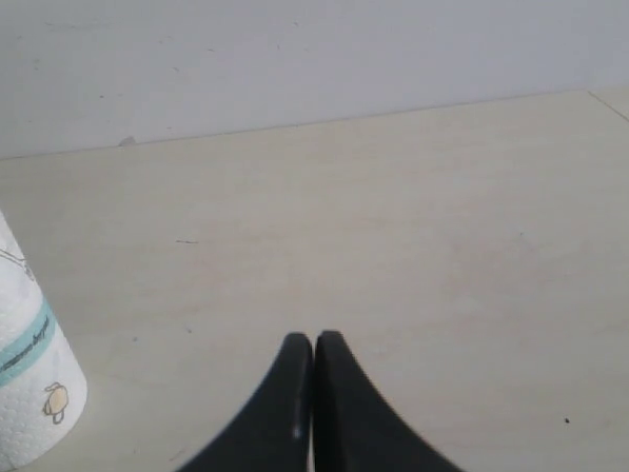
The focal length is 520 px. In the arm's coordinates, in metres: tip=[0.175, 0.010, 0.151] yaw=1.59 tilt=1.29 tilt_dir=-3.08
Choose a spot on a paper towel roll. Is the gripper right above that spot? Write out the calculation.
Paper towel roll: pixel (34, 384)
Spot straight below the gripper: below the image
Gap right in the image ≈ -0.174 m
Gap up in the image ≈ 0.110 m
Image right, in the arm's axes = (cos(yaw), sin(yaw)) = (cos(1.59), sin(1.59)) = (-0.019, 1.000)
Image up, in the arm's axes = (-sin(yaw), cos(yaw)) = (-1.000, -0.019)
Move = gap right × image right + gap up × image up = -0.174 × (-0.019, 1.000) + 0.110 × (-1.000, -0.019) = (-0.107, -0.176) m
New position = tip + move = (0.175, 0.010) + (-0.107, -0.176) = (0.068, -0.166) m
Length of the move = √((-0.107)² + (-0.176)²) = 0.206 m
Lined up (within 0.02 m)? 0.206 ≥ 0.02, so no
